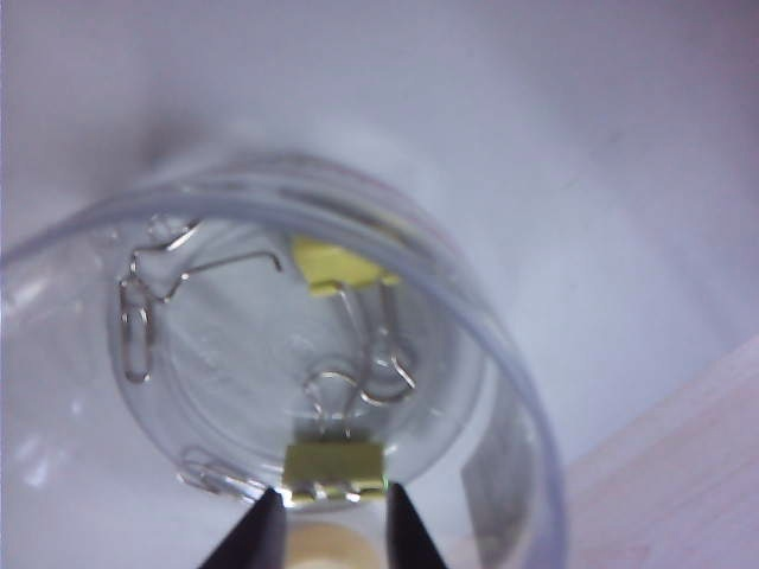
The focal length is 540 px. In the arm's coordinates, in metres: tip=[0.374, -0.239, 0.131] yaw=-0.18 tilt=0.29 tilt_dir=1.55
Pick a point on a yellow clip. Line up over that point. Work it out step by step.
Yellow clip: pixel (335, 471)
Spot straight below the gripper: (363, 388)
Gap right in the image ≈ -0.006 m
Gap up in the image ≈ -0.020 m
Image right, in the arm's axes = (cos(yaw), sin(yaw)) = (cos(-0.18), sin(-0.18)) = (0.984, -0.179)
Image up, in the arm's axes = (-sin(yaw), cos(yaw)) = (0.179, 0.984)
Move = gap right × image right + gap up × image up = -0.006 × (0.984, -0.179) + (-0.020) × (0.179, 0.984) = (-0.009, -0.019) m
New position = tip + move = (0.374, -0.239) + (-0.009, -0.019) = (0.365, -0.258) m
Distance to move = √((-0.009)² + (-0.019)²) = 0.021 m
Lined up already (within 0.02 m)? 0.021 ≥ 0.02, so no
